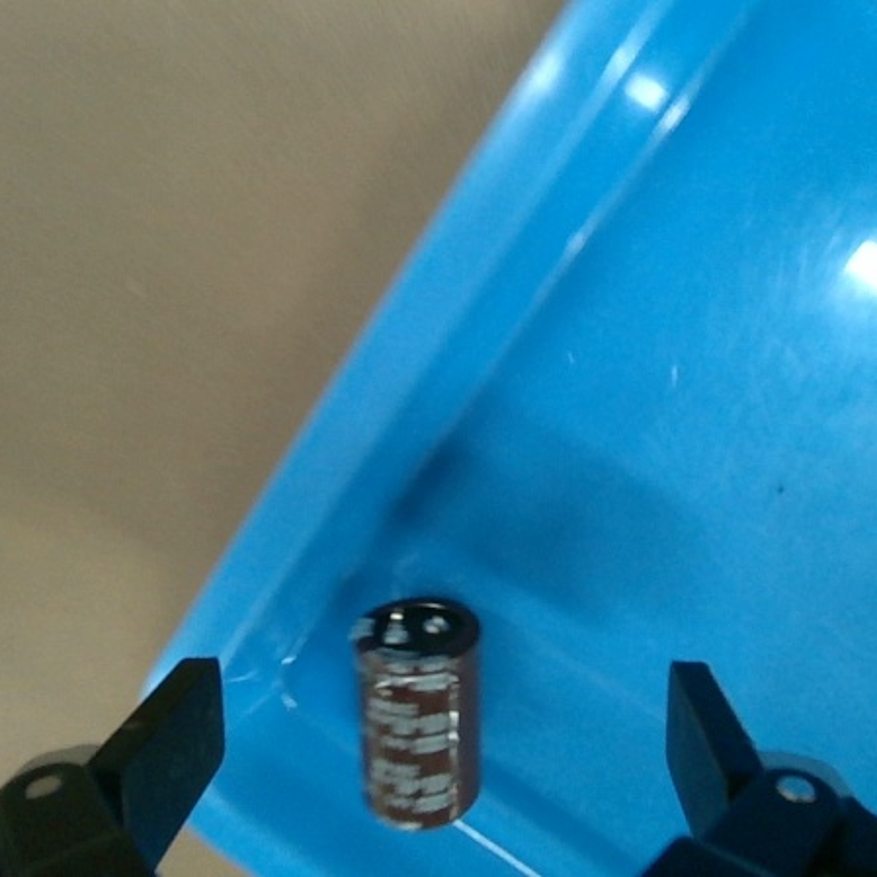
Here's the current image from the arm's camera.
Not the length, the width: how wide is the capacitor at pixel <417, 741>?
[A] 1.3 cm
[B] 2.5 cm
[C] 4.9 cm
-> [B] 2.5 cm
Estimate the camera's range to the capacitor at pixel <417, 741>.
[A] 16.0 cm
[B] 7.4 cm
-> [A] 16.0 cm
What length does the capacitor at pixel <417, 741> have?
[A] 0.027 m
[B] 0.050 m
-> [B] 0.050 m
